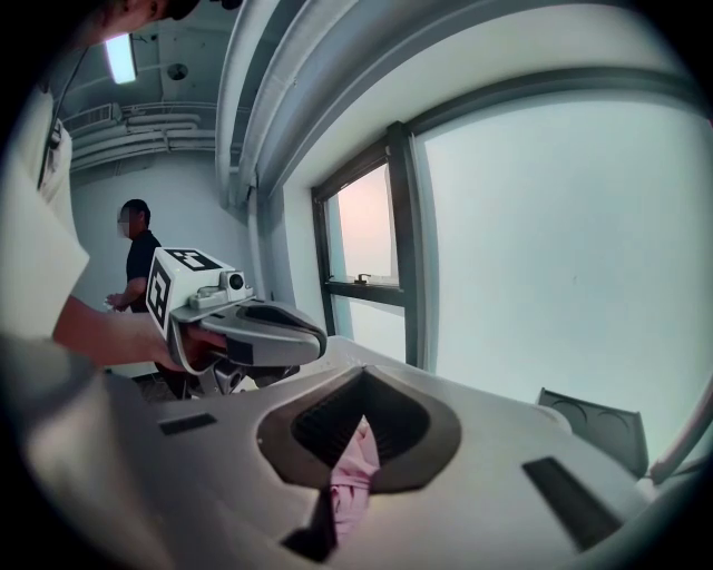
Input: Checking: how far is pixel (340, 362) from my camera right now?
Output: Approximately 11.5 inches.
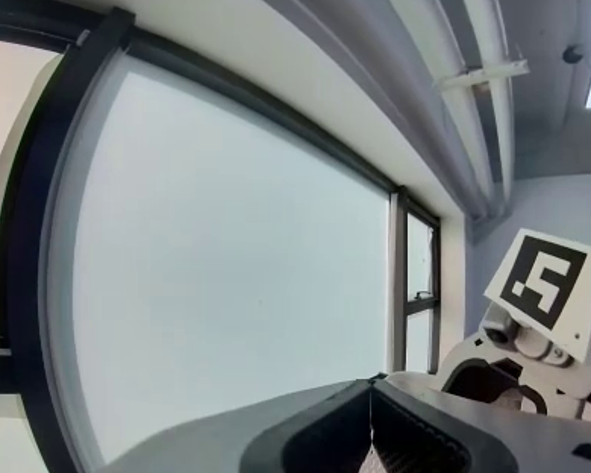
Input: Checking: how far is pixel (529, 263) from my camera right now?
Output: Approximately 3.9 inches.
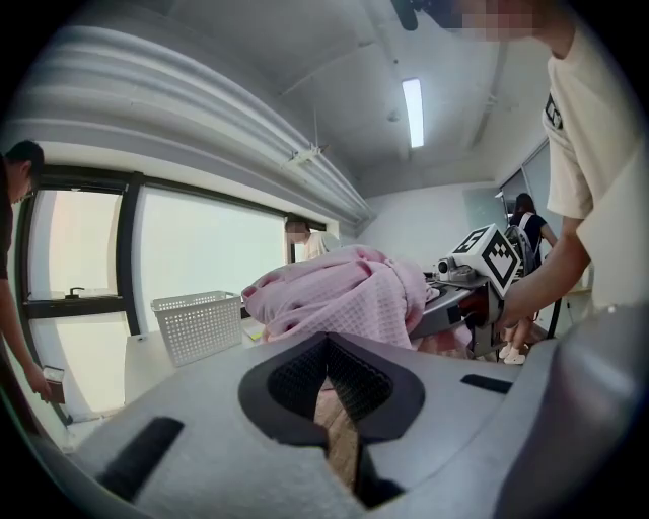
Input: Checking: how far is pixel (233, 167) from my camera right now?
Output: Approximately 39.8 inches.
